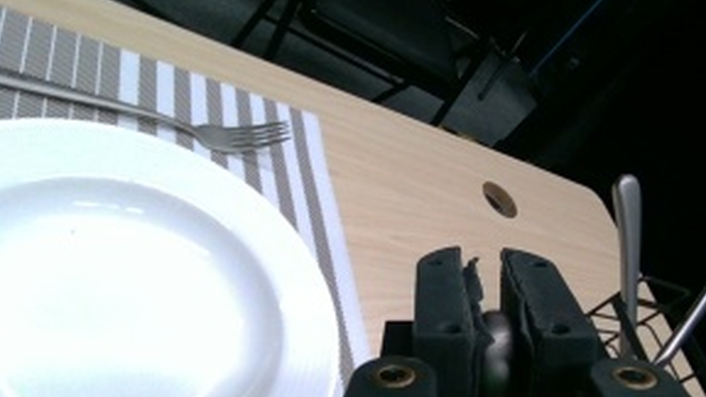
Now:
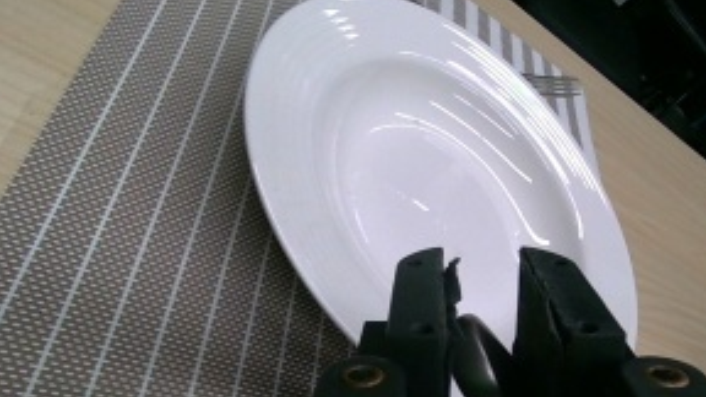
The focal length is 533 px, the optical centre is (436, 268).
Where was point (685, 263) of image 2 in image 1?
hidden
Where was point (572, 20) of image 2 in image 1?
[368, 7]
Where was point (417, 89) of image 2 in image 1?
[63, 203]
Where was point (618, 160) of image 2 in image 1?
[363, 181]
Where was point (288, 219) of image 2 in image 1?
out of view
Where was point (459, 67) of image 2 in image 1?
[108, 167]
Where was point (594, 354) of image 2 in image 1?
on the gripper
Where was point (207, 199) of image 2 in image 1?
out of view
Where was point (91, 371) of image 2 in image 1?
out of view
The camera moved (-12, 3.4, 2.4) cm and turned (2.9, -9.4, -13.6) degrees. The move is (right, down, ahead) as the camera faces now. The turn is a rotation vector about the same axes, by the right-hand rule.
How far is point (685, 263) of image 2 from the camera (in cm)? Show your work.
Same point in image 1: hidden, so can't triangulate
Depth ≈ 42.3 cm
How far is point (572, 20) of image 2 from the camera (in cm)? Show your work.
Same point in image 1: (368, 7)
Lens distortion: small
Corrected for the turn = (368, 7) rotated by (-2.9, 9.4, 13.6) degrees = (514, 41)
Shift in x = 514 - 572 = -58 px
Pixels from centre = 514 - 436 = 78 px
Depth = (focal length × move right - pixels from centre × move ahead) / shift = (533 × (-12) - 78 × 2.4) / (-58) = (-6396 - 187.2) / (-58) = -6583.2 / (-58) = 113.5 cm
